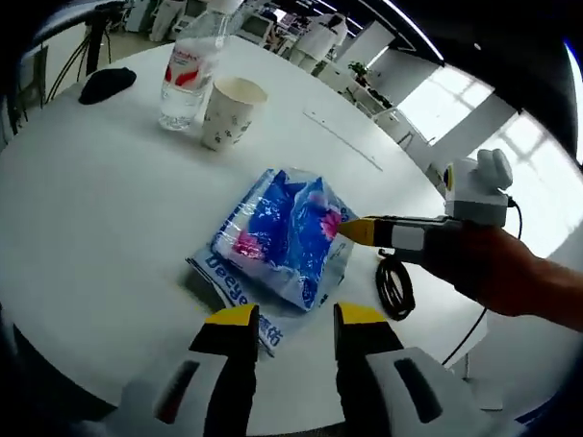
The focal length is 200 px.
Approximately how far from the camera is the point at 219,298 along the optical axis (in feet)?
0.495

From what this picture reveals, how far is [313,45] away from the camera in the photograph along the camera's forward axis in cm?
190.3

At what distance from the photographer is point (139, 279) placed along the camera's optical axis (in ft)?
0.392

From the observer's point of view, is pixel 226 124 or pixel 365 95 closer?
pixel 226 124

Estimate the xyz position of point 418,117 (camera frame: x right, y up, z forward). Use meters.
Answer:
(2.497, 1.991, 3.056)

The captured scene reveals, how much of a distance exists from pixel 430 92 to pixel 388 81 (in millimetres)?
1704

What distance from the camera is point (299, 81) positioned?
24.68 inches

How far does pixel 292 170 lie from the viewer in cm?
23.4

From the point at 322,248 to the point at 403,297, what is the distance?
20.3cm

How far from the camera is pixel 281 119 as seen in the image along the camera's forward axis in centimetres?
36.7

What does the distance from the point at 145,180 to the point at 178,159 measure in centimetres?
4.7

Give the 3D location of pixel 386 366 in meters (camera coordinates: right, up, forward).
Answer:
(0.033, -0.053, 0.052)

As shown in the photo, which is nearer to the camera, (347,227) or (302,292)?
(302,292)

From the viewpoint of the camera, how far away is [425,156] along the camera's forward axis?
1413mm

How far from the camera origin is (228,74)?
14.47 inches

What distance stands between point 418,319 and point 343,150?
0.409 meters

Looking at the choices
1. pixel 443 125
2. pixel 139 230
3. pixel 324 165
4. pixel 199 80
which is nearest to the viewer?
pixel 139 230

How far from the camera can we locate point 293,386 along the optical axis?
137mm

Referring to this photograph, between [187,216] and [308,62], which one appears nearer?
[187,216]

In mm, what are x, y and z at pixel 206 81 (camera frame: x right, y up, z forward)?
(-94, 149, 170)

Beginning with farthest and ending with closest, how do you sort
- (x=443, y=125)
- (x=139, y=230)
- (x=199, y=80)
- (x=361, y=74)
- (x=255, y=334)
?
(x=361, y=74) → (x=443, y=125) → (x=199, y=80) → (x=139, y=230) → (x=255, y=334)

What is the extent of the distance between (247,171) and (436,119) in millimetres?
4003

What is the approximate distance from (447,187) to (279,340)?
0.214m
